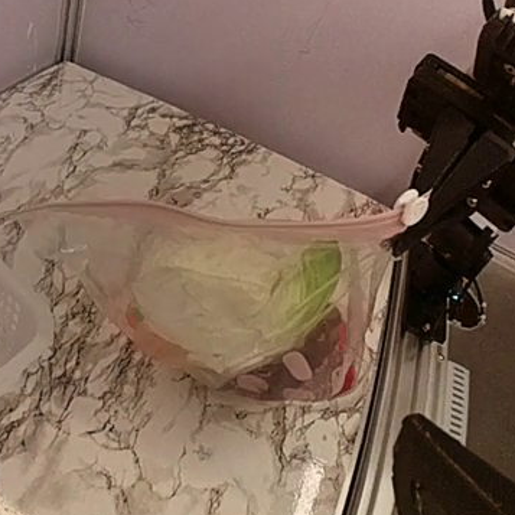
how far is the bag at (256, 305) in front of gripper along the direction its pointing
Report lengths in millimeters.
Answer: 159 mm
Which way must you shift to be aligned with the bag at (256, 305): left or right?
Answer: right
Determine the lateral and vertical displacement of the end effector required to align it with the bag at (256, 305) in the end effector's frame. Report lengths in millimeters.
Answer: 38 mm to the right and 81 mm down
